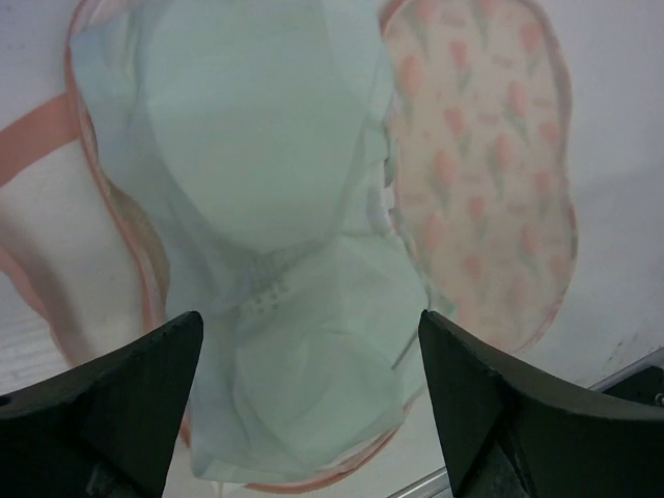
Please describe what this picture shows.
The picture shows a gripper above a pale green fabric item with pink edging, beside a rounded flap with a tulip-like pattern, on a light surface.
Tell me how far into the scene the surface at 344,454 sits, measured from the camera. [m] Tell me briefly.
It's roughly 0.26 m from the lens.
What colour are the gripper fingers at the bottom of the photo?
The gripper fingers are black.
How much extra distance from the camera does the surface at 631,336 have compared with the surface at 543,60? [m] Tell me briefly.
0.10 m more distance.
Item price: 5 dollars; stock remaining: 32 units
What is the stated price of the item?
5 dollars
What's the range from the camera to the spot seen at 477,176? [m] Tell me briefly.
About 0.32 m from the camera.
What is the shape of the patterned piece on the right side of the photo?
It is an elongated, rounded shape with a slightly wavy outline.
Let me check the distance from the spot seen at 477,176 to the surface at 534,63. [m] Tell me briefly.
Approximately 0.11 m.
